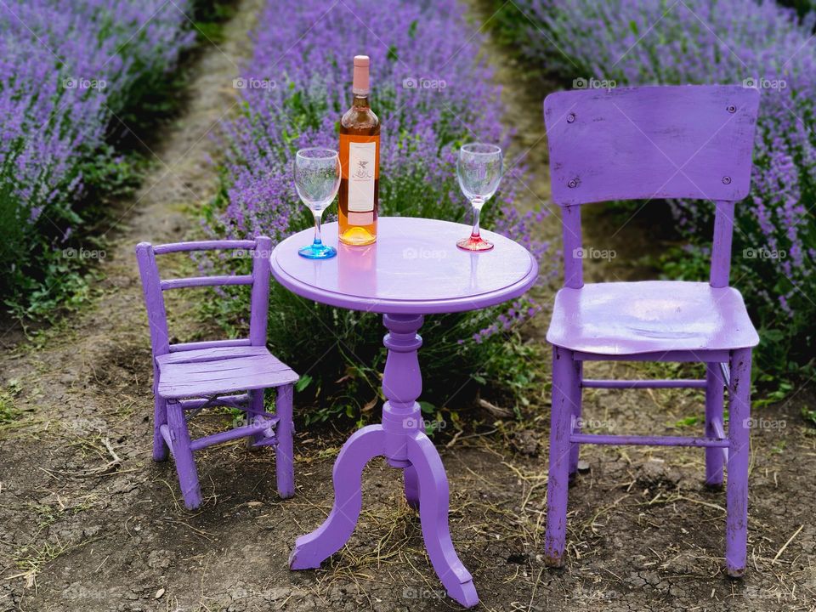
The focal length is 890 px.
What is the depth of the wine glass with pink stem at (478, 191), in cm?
219.9
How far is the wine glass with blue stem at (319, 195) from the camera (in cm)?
215.4
